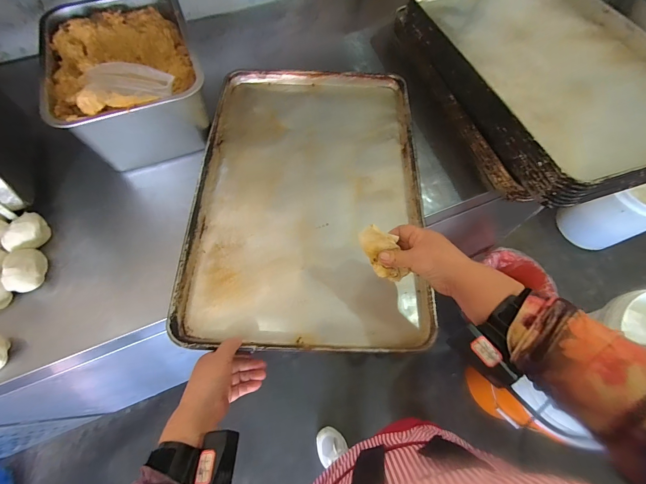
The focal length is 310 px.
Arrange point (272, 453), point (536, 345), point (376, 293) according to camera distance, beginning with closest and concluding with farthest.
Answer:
point (536, 345)
point (376, 293)
point (272, 453)

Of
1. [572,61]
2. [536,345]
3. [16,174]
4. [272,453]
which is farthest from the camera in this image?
[272,453]

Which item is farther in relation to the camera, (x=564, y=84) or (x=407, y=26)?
(x=407, y=26)

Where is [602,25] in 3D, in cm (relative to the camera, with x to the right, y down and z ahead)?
(62.5, -48.6, 68.9)

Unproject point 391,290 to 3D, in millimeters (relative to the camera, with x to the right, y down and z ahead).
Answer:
(112, 80, 507)

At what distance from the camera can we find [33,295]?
53.0 centimetres

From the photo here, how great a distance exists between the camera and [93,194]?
638 millimetres

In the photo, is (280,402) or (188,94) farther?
(280,402)

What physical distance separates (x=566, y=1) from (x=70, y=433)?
1945mm

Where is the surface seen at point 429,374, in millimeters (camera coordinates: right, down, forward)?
(405, 505, 1171)

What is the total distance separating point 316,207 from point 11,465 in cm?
138.5

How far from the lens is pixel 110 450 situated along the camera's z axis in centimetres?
110.7

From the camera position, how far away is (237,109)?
2.200ft

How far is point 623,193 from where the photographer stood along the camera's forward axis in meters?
1.156

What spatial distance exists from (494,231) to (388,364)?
657 millimetres

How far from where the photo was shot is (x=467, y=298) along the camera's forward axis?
353 millimetres

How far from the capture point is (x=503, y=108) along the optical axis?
533 mm

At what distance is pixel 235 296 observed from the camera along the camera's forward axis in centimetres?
50.0

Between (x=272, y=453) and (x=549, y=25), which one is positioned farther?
(x=272, y=453)

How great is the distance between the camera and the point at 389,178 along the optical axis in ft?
1.971

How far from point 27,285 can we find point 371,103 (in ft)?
2.403

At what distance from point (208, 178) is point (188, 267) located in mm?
178

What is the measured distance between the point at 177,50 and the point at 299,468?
1.261 metres
